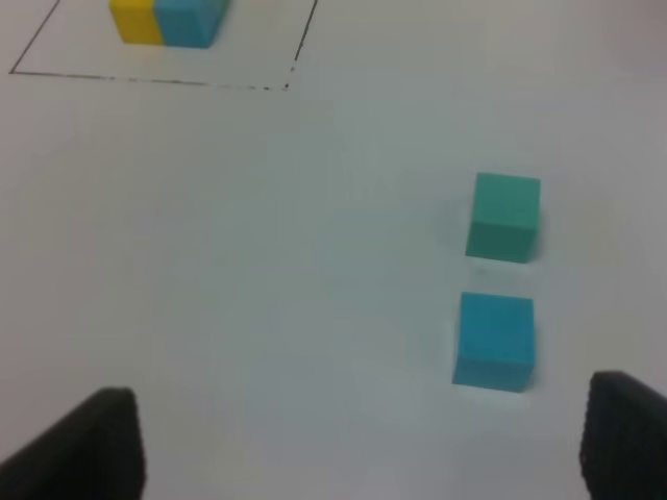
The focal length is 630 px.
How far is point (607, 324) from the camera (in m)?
0.379
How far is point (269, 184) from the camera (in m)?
0.457
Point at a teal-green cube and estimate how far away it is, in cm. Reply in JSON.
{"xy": [503, 217], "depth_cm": 38.4}
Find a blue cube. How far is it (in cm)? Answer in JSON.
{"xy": [495, 341], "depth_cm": 33.9}
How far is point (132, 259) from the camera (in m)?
0.424
